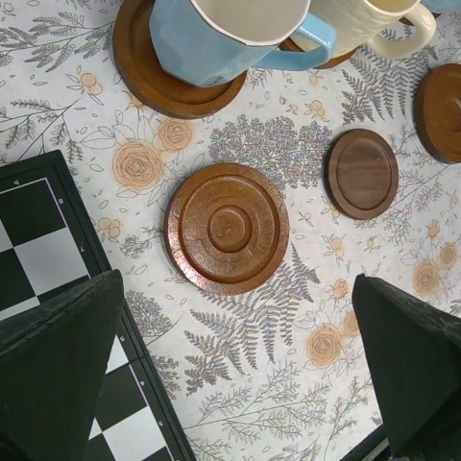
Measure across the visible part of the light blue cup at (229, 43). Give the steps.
Physical size ~ 12.1 cm
Edges: (153, 43), (333, 43)
Size in the image = 333 - 153 = 180 px
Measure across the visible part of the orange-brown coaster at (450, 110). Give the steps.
Physical size ~ 10.9 cm
Edges: (451, 63), (451, 162)
Size in the image = 162 - 63 = 99 px
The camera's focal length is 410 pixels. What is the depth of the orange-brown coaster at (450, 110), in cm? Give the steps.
Depth = focal length * physical size / size in the image = 410 * 10.9 / 99 = 45.1 cm
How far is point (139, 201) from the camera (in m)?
0.322
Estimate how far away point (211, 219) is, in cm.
34.0
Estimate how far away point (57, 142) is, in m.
0.297
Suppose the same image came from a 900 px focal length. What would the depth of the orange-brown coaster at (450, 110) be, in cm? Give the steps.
Depth = focal length * physical size / size in the image = 900 * 10.9 / 99 = 99.1 cm
